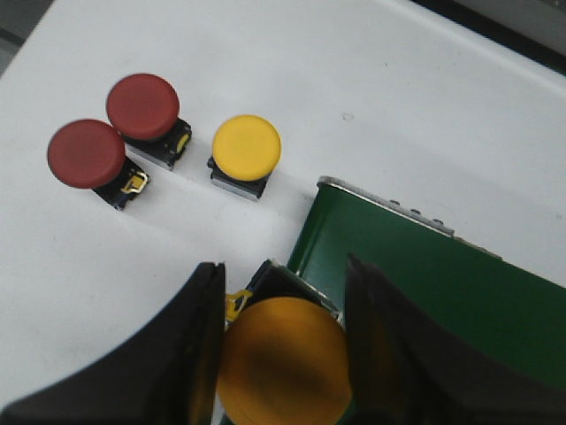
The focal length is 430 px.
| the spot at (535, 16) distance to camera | 33.1 cm. |
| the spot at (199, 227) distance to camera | 30.3 cm. |
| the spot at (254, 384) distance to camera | 11.3 cm. |
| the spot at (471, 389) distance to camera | 6.5 cm. |
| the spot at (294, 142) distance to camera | 32.4 cm. |
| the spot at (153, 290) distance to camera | 29.1 cm. |
